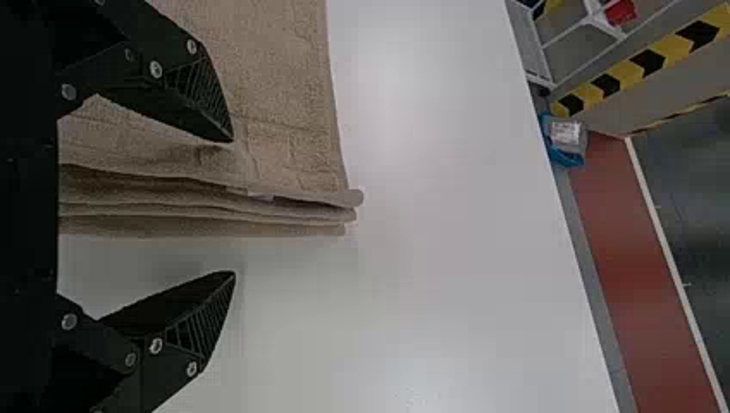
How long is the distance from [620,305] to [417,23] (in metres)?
2.073

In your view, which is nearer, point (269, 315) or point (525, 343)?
point (269, 315)

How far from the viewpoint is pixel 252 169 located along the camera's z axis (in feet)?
0.707

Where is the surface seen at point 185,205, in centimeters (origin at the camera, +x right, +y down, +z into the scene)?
(-9.6, 0.0, 19.3)

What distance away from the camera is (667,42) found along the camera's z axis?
1648 millimetres

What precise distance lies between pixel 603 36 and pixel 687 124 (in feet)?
8.005

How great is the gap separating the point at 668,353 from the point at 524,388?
7.728 feet

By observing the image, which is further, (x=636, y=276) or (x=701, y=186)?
(x=701, y=186)

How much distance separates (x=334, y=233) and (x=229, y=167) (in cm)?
8.0

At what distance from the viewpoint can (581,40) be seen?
194.9cm

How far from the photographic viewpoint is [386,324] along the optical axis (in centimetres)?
24.7

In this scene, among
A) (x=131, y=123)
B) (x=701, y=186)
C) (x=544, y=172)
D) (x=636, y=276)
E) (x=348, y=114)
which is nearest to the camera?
(x=131, y=123)

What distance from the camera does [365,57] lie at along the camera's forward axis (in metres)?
0.319

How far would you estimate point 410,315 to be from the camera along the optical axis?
0.259m

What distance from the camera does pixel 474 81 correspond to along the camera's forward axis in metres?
0.387

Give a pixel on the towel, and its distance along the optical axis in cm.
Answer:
(283,85), 25.3 cm

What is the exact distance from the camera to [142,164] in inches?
7.09

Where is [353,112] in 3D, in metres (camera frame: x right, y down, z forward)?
(-0.013, -0.072, 0.293)
